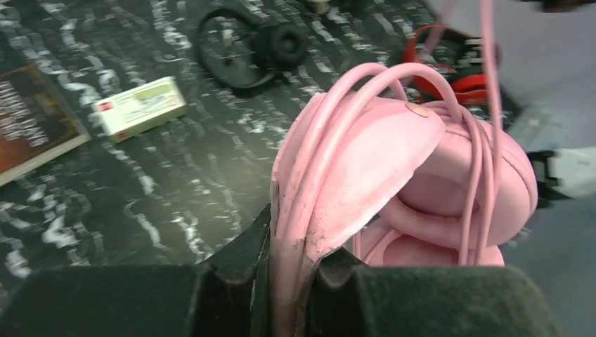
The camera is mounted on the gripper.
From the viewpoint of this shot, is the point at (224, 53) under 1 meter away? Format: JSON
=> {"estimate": true}
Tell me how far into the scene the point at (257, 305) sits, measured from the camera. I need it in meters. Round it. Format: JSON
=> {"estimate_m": 0.07}
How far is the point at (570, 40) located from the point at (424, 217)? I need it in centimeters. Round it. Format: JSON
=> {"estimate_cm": 67}
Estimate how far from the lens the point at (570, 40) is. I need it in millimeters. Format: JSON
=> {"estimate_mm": 585}
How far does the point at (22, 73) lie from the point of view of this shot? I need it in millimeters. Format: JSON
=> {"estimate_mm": 428}
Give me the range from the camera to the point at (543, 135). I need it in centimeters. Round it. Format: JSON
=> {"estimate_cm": 69}
